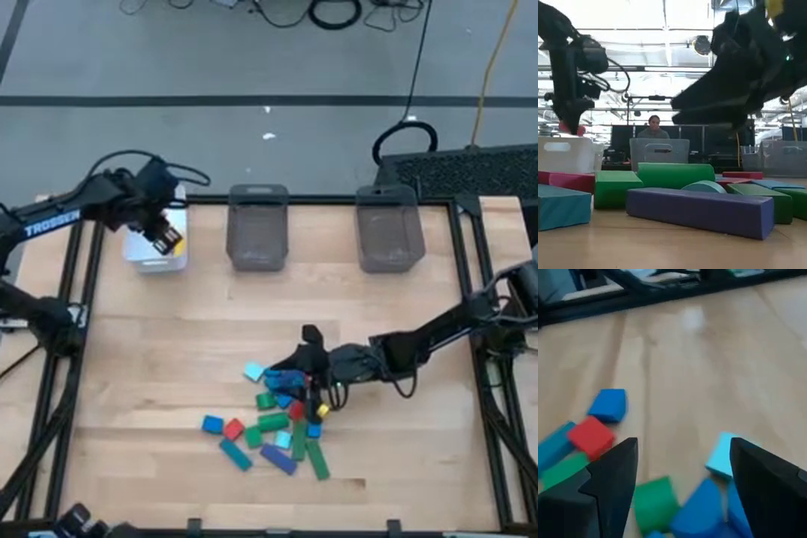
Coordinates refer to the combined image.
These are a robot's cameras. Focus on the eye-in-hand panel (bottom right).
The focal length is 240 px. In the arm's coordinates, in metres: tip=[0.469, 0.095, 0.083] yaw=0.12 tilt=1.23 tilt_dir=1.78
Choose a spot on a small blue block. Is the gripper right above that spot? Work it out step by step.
Small blue block: pixel (608, 403)
Where the gripper would land: (701, 507)
Offset right in the image ≈ -0.080 m
Offset up in the image ≈ 0.114 m
Image right, in the arm's axes = (cos(yaw), sin(yaw)) = (cos(0.12), sin(0.12)) = (0.993, 0.120)
Image up, in the arm's axes = (-sin(yaw), cos(yaw)) = (-0.120, 0.993)
Move = offset right × image right + offset up × image up = -0.080 × (0.993, 0.120) + 0.114 × (-0.120, 0.993) = (-0.093, 0.104) m
Target = tip + move = (0.469, 0.095) + (-0.093, 0.104) = (0.376, 0.199) m
Distance to move = √((-0.093)² + 0.104²) = 0.140 m
Lined up (within 0.02 m)? 0.140 ≥ 0.02, so no
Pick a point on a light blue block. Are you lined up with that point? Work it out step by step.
Light blue block: pixel (721, 455)
Where the gripper would land: (701, 507)
Offset right in the image ≈ 0.019 m
Offset up in the image ≈ 0.043 m
Image right, in the arm's axes = (cos(yaw), sin(yaw)) = (cos(0.12), sin(0.12)) = (0.993, 0.120)
Image up, in the arm's axes = (-sin(yaw), cos(yaw)) = (-0.120, 0.993)
Move = offset right × image right + offset up × image up = 0.019 × (0.993, 0.120) + 0.043 × (-0.120, 0.993) = (0.014, 0.045) m
Target = tip + move = (0.469, 0.095) + (0.014, 0.045) = (0.483, 0.140) m
Distance to move = √(0.014² + 0.045²) = 0.047 m
Lined up (within 0.02 m)? 0.047 ≥ 0.02, so no
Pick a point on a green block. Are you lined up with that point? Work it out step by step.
Green block: pixel (654, 492)
Where the gripper would land: (701, 507)
Offset right in the image ≈ -0.032 m
Offset up in the image ≈ 0.018 m
Image right, in the arm's axes = (cos(yaw), sin(yaw)) = (cos(0.12), sin(0.12)) = (0.993, 0.120)
Image up, in the arm's axes = (-sin(yaw), cos(yaw)) = (-0.120, 0.993)
Move = offset right × image right + offset up × image up = -0.032 × (0.993, 0.120) + 0.018 × (-0.120, 0.993) = (-0.034, 0.014) m
Target = tip + move = (0.469, 0.095) + (-0.034, 0.014) = (0.435, 0.109) m
Distance to move = √((-0.034)² + 0.014²) = 0.037 m
Lined up (within 0.02 m)? 0.037 ≥ 0.02, so no
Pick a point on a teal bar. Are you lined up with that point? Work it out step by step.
Teal bar: pixel (539, 458)
Where the gripper would land: (701, 507)
Offset right in the image ≈ -0.140 m
Offset up in the image ≈ 0.061 m
Image right, in the arm's axes = (cos(yaw), sin(yaw)) = (cos(0.12), sin(0.12)) = (0.993, 0.120)
Image up, in the arm's axes = (-sin(yaw), cos(yaw)) = (-0.120, 0.993)
Move = offset right × image right + offset up × image up = -0.140 × (0.993, 0.120) + 0.061 × (-0.120, 0.993) = (-0.146, 0.044) m
Target = tip + move = (0.469, 0.095) + (-0.146, 0.044) = (0.323, 0.139) m
Distance to move = √((-0.146)² + 0.044²) = 0.152 m
Lined up (within 0.02 m)? 0.152 ≥ 0.02, so no
